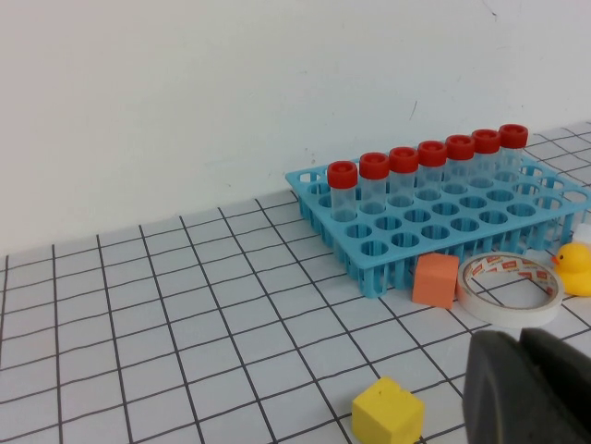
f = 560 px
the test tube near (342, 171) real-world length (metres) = 0.058
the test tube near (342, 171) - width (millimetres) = 23
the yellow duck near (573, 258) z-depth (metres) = 0.508
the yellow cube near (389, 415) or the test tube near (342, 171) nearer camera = yellow cube
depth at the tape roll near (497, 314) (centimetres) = 48.0
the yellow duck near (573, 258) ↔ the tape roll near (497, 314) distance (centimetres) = 9.5
